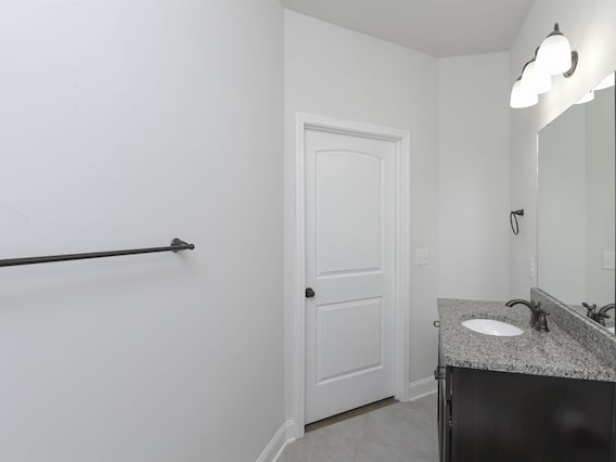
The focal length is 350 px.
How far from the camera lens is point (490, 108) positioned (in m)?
2.70

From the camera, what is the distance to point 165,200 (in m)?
1.19

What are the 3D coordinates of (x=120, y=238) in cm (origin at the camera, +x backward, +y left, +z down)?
(-103, 56, 2)

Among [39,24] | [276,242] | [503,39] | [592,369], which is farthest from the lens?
[503,39]

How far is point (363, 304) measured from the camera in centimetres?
256

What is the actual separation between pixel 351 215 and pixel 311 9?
4.37 feet

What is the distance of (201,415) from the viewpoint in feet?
4.54

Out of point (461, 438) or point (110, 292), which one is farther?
point (461, 438)

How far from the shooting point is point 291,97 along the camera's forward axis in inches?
85.3

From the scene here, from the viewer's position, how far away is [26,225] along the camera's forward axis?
0.79 m

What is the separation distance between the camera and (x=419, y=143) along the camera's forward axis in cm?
269

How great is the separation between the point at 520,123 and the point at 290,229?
67.1 inches

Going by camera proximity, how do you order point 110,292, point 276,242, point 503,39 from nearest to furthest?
point 110,292 < point 276,242 < point 503,39

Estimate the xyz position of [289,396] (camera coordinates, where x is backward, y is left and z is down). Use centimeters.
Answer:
(-220, 12, 105)

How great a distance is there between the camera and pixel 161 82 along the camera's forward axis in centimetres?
117

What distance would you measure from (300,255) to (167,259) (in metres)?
1.10

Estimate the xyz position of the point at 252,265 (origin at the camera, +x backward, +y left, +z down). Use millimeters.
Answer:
(-1772, 288, 175)

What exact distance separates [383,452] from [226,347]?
4.13 feet

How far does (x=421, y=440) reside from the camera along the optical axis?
2195mm

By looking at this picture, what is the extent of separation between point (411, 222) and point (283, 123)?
1.22 metres

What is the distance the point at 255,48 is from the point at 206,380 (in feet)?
5.27

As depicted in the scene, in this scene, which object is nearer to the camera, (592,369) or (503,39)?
(592,369)

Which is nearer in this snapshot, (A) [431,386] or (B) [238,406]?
(B) [238,406]
